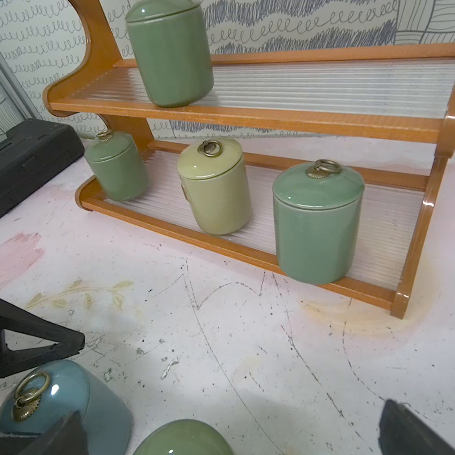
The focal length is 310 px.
Moving forward 210 mm along where it's aimed, does the hand stay short of the green canister seen at column 212, row 170?
(A) Yes (B) No
A
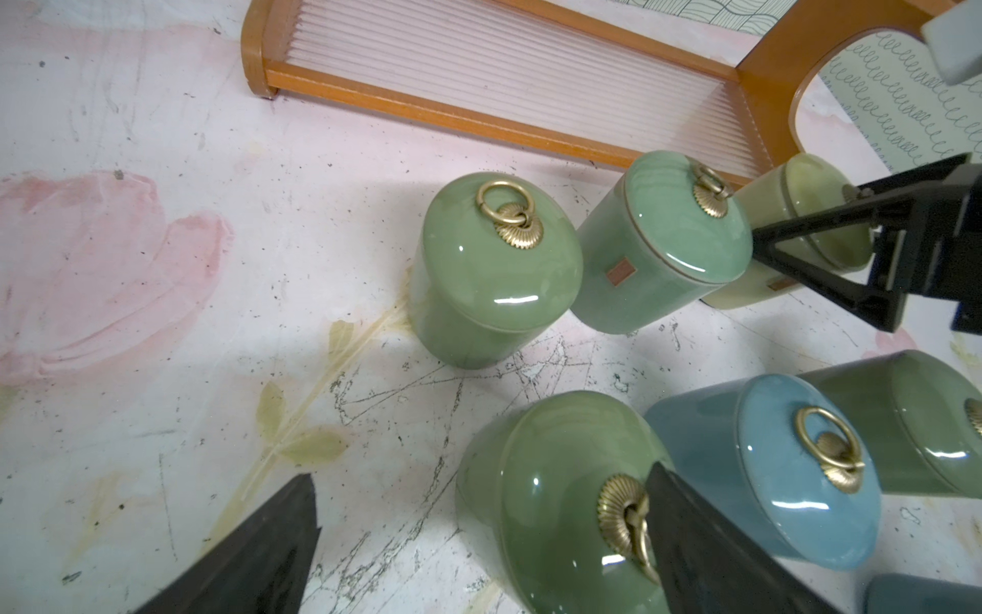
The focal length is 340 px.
Moving forward 40 mm along where it's aimed, does the hand stay short of the sage canister seen at column 496, row 276?
(A) No (B) Yes
B
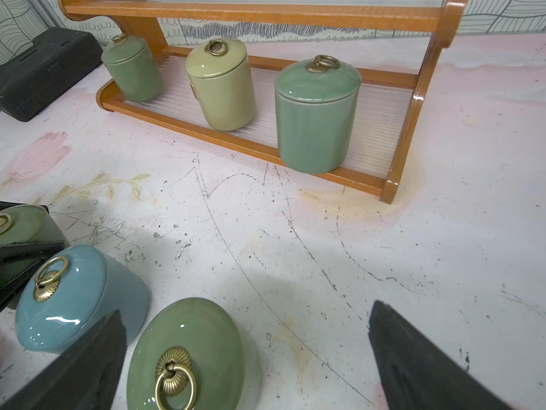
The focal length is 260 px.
Moving forward 100 mm along where it's aimed, does the hand stay short of the blue canister seen at column 82, row 284?
(A) Yes (B) No
B
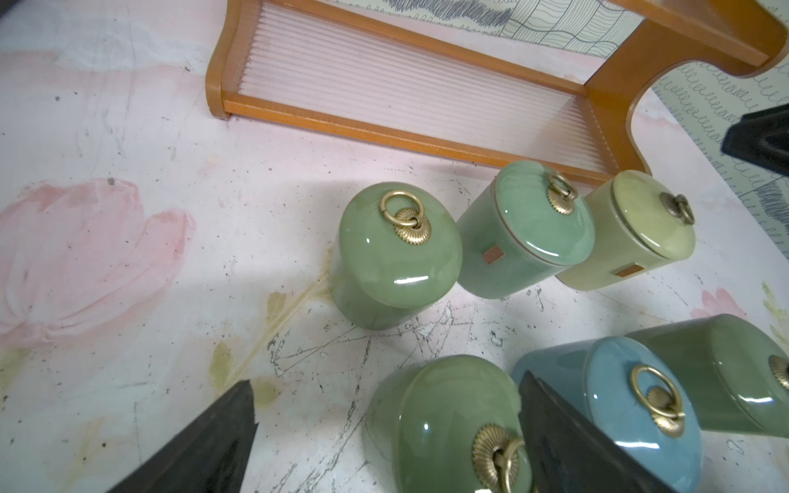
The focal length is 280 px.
Moving forward 200 mm along where it's aimed, does the hand stay short of the green canister seen at column 398, row 250?
(A) No (B) Yes
A
